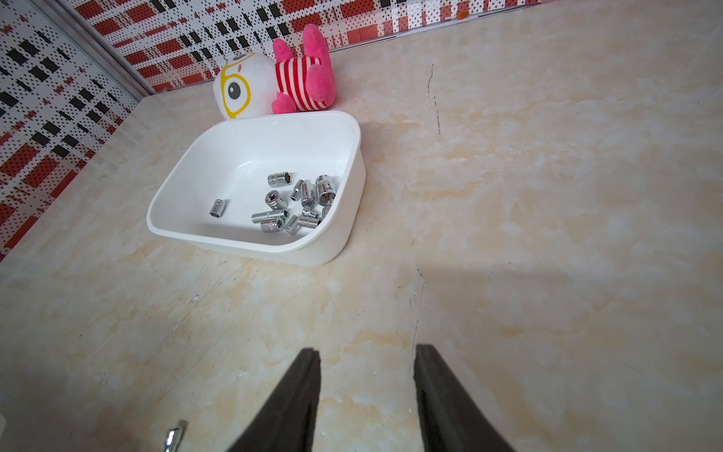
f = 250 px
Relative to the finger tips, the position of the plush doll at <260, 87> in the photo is higher.
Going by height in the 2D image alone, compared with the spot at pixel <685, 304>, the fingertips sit lower.
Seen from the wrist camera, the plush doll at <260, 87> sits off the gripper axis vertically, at 8.8 cm up.
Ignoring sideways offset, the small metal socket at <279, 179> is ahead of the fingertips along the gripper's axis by 26.2 cm.
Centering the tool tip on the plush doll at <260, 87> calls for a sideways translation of 15.4 cm to the left.
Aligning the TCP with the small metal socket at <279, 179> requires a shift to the left.
